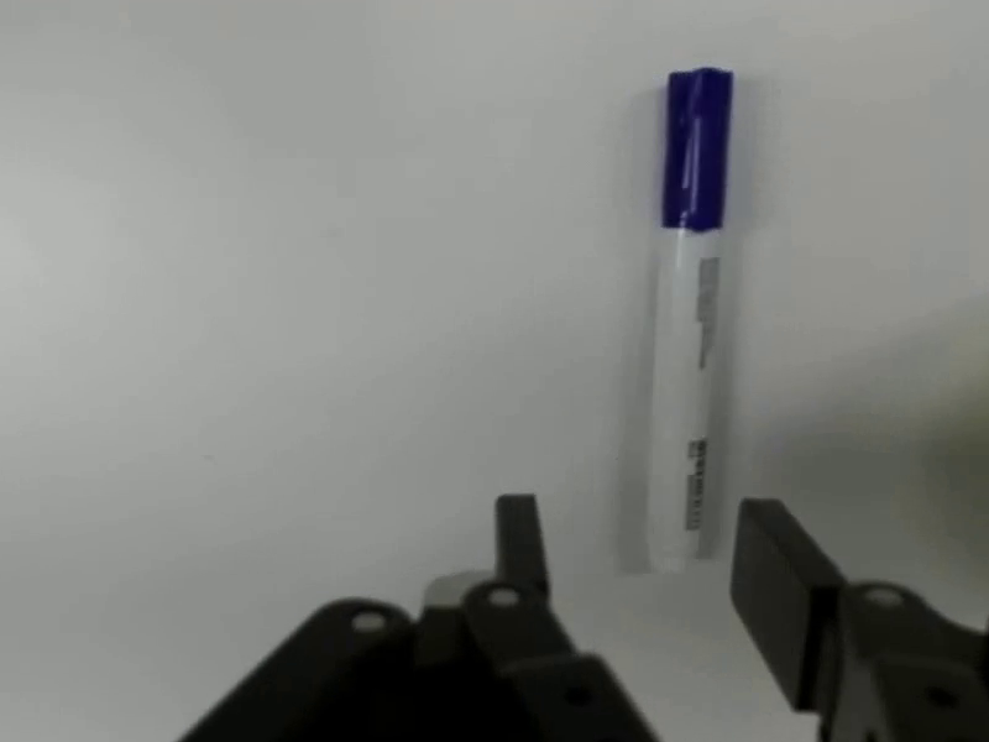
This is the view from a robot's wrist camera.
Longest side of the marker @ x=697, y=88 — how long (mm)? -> 136
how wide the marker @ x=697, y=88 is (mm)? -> 16
